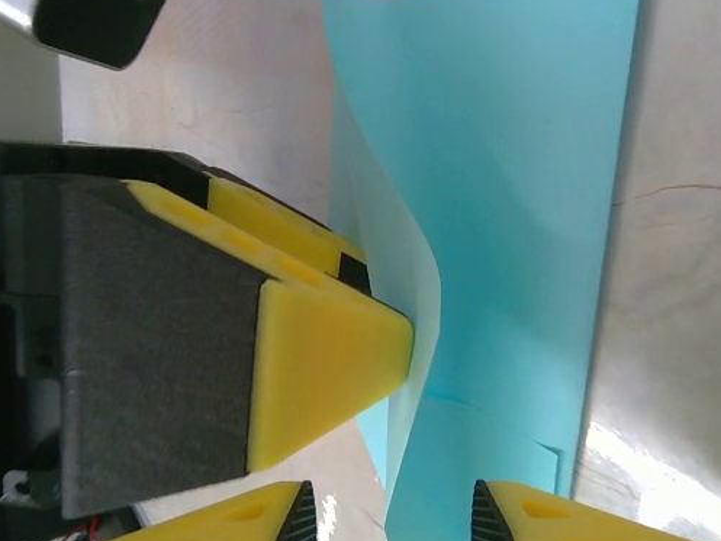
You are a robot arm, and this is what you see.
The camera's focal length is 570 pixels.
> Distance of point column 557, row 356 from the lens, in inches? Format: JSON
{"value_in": 4.6}
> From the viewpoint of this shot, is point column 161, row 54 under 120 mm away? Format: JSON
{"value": false}
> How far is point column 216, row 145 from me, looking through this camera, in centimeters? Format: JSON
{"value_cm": 23.9}
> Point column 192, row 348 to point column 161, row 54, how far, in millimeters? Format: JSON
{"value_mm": 226}
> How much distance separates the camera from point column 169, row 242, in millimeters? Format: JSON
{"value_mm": 93}
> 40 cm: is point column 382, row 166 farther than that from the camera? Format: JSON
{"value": false}
